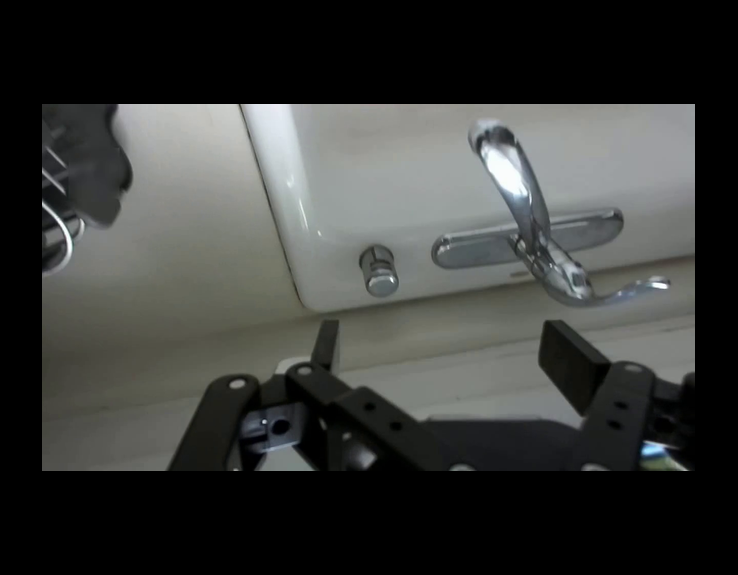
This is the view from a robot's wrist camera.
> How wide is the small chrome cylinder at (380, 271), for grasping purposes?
approx. 0.039 m
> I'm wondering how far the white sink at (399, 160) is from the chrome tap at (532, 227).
approx. 0.157 m
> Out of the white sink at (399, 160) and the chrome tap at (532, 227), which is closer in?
the chrome tap
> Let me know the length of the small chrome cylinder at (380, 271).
approx. 0.069 m
